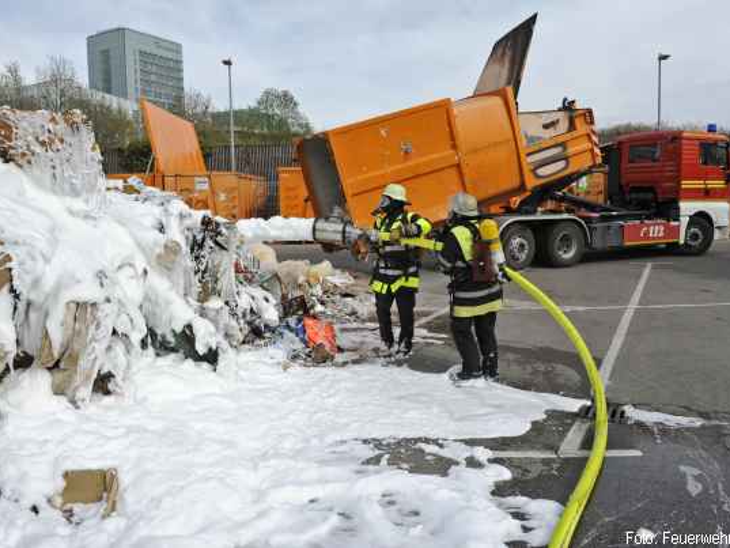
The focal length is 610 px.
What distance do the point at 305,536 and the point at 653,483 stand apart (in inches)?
72.0

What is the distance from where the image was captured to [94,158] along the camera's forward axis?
15.2 ft

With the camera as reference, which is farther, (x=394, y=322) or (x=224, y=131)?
(x=224, y=131)

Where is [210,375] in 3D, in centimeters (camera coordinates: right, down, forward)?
(-112, 74, 439)

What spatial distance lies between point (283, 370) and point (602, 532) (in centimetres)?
284

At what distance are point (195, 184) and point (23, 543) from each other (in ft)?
47.8

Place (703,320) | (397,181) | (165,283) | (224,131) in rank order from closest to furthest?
(165,283) → (703,320) → (397,181) → (224,131)

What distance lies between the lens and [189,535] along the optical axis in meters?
2.58

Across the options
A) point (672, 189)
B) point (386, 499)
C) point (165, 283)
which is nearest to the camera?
point (386, 499)

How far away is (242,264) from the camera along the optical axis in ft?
21.8

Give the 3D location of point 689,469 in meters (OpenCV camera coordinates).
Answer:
(1.77, 1.07, 3.27)

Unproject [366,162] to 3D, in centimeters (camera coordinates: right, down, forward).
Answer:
(2, -177, 963)

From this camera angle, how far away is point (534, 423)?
13.0 ft

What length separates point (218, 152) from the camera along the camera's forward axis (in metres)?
28.6

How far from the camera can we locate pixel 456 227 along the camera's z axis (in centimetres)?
488

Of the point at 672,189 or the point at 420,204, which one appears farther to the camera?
the point at 672,189

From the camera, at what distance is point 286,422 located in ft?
12.6

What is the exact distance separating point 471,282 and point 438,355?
4.03ft

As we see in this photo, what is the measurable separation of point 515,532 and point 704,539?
81 cm

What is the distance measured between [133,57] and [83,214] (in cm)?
3507

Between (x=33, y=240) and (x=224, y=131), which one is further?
(x=224, y=131)

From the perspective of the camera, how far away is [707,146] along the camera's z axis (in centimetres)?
1268

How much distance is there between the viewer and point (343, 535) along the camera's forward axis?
2.63 metres
